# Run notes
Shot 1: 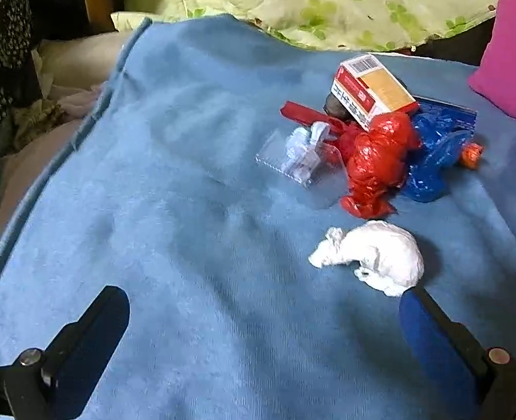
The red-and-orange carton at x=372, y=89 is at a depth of 270mm.
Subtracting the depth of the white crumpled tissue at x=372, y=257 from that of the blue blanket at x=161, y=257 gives 54mm.
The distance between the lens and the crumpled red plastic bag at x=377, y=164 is 243mm.
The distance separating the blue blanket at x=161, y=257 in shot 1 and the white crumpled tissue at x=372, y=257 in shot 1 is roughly 160mm.
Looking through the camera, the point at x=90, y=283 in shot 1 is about 226mm away.
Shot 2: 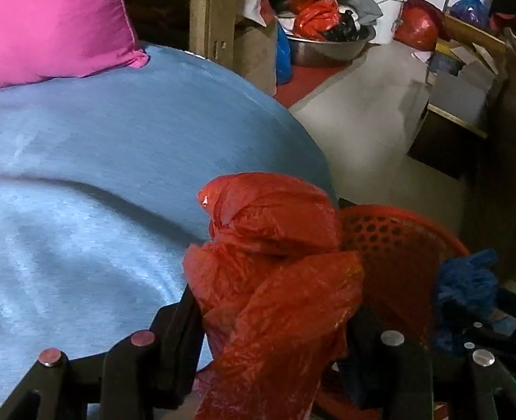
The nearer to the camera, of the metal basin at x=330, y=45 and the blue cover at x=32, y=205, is the blue cover.
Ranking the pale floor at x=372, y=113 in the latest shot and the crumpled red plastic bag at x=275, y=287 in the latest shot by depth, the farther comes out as the pale floor.
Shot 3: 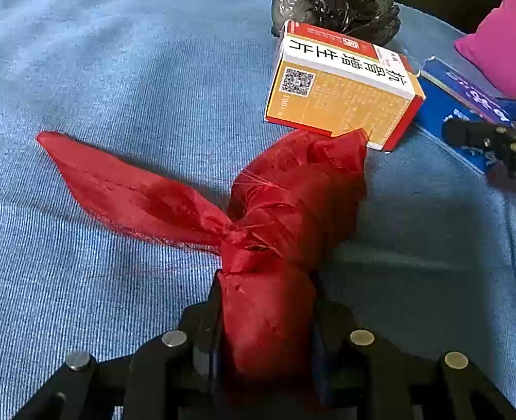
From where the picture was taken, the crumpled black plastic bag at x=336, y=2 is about 189mm away.
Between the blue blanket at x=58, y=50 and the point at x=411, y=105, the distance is 233mm.
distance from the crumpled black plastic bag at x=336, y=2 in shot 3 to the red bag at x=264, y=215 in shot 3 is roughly 183mm
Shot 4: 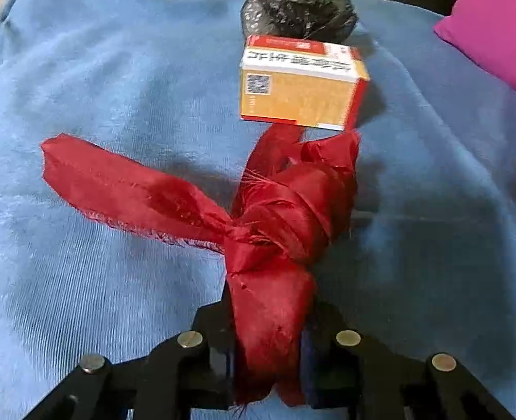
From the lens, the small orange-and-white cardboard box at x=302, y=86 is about 187mm away.
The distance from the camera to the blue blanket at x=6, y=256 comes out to 131mm.
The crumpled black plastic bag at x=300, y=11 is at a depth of 232mm.
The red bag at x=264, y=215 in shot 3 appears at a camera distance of 106mm.
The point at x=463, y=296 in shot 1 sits 199mm from the camera.
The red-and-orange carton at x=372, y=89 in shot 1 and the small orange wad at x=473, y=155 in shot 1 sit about 138mm from each other.
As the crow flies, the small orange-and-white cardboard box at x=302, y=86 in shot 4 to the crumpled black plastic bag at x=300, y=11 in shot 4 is 104mm.
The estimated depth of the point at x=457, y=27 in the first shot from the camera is 626mm.
